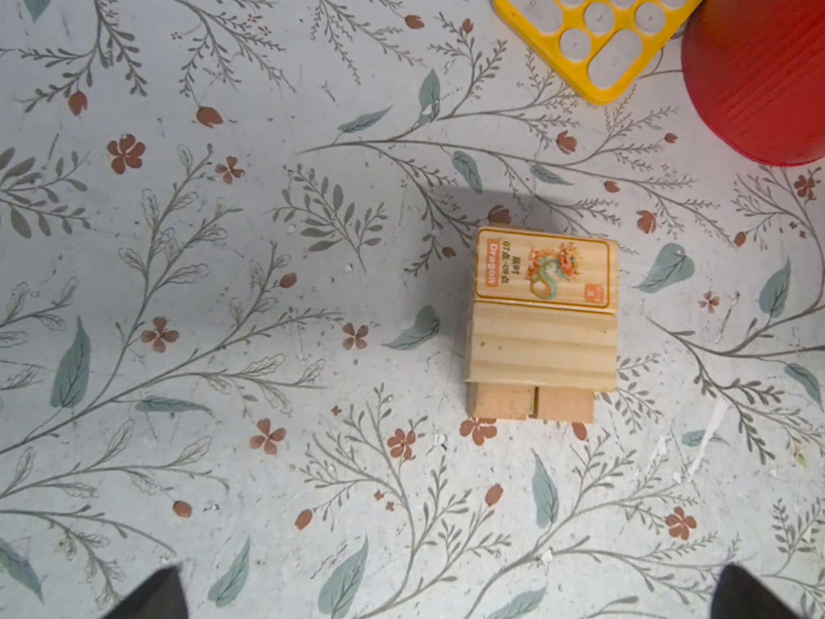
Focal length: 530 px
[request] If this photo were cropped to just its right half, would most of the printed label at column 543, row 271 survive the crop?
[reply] Yes.
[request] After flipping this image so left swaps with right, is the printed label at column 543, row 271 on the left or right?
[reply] Left.
